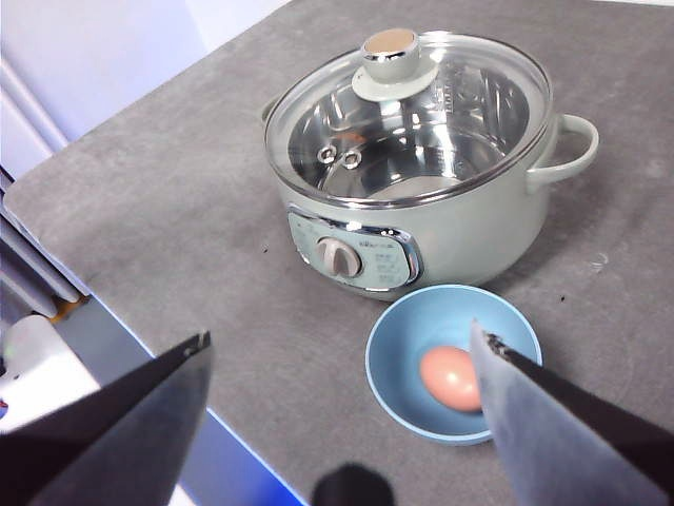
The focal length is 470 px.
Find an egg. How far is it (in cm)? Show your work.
Location: (445, 366)
Opposite edges: (440, 345), (456, 409)
Span in the image = sqrt((456 - 440)^2 + (409 - 345)^2) = 66 px
True span ≈ 4.7 cm
Depth = focal length * true span / span in the image = 470 * 4.7 / 66 = 33.5 cm
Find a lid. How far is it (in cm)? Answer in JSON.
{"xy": [413, 118], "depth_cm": 47.5}
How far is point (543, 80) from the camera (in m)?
0.375
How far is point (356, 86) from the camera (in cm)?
38.4
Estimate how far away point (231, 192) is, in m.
0.606
